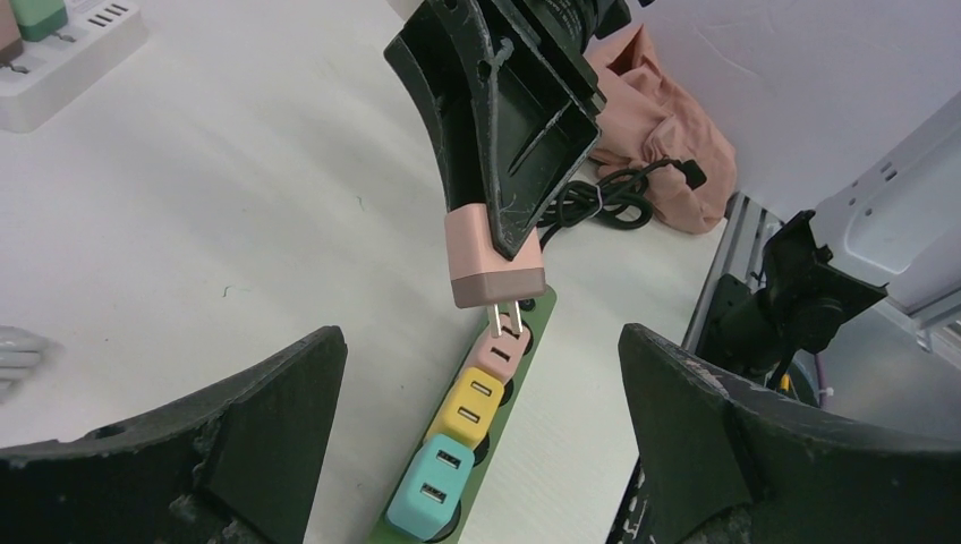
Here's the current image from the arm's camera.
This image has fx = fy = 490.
**Question:** How far would my fingertips travel in a straight line to get to the teal plug at <422, 507>?
a) 209 mm
b) 363 mm
c) 120 mm
**Answer:** c) 120 mm

